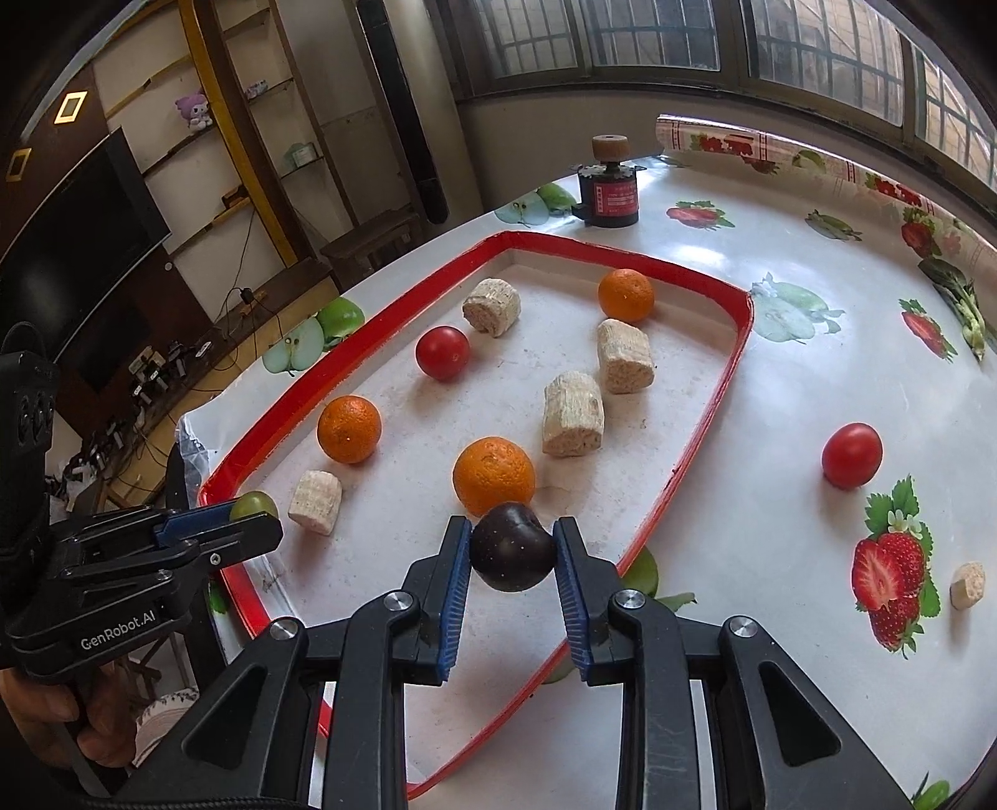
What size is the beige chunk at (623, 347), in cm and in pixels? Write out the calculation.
True size: about 3.7 cm
Edges: (620, 321), (630, 392)
Apparent size = sqrt((630 - 620)^2 + (392 - 321)^2) = 72 px
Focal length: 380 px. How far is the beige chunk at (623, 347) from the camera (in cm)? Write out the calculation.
Depth = focal length * true size / apparent size = 380 * 3.7 / 72 = 19.5 cm
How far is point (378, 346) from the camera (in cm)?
24.6
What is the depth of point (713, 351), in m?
0.203
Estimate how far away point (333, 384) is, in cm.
23.0
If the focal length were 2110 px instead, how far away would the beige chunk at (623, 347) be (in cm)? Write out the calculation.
Depth = focal length * true size / apparent size = 2110 * 3.7 / 72 = 108.4 cm
